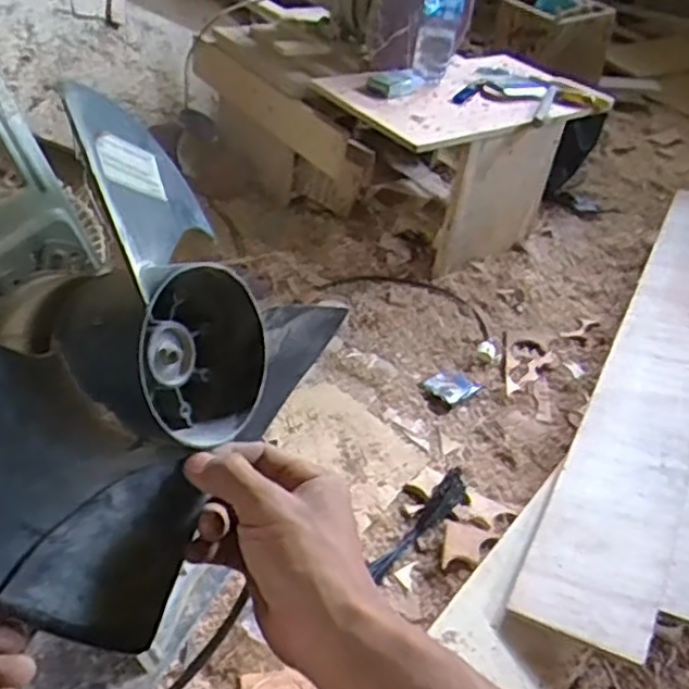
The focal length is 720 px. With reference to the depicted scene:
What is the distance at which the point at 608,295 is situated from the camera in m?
1.540

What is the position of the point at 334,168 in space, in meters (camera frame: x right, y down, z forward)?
(-0.022, -0.374, 1.535)

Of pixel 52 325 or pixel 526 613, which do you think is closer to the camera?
pixel 52 325

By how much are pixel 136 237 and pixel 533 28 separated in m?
2.031

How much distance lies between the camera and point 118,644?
34.9 centimetres

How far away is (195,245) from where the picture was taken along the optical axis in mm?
1550

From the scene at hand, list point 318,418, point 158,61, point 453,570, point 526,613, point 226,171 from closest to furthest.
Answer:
point 526,613 < point 453,570 < point 318,418 < point 226,171 < point 158,61

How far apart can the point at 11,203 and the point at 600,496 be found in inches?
34.01

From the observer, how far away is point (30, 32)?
1.838m

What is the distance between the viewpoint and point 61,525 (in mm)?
347

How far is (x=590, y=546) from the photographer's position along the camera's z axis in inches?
37.71

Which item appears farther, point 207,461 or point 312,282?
point 312,282

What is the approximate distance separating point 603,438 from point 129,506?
0.909 metres

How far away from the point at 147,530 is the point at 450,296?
45.78 inches

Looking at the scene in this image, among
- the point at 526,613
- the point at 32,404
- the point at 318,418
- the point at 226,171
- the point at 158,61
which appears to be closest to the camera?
the point at 32,404

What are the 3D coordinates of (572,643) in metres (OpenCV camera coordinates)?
(0.278, 0.365, 0.880)

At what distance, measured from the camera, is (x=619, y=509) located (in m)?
1.001

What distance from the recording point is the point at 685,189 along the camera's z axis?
1.954m

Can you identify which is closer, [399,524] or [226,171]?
[399,524]

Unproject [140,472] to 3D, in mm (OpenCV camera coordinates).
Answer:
(-105, 66, 370)

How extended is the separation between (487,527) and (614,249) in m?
0.958

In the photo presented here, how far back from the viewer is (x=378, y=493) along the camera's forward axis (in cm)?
106.4

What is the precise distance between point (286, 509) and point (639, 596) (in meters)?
0.714
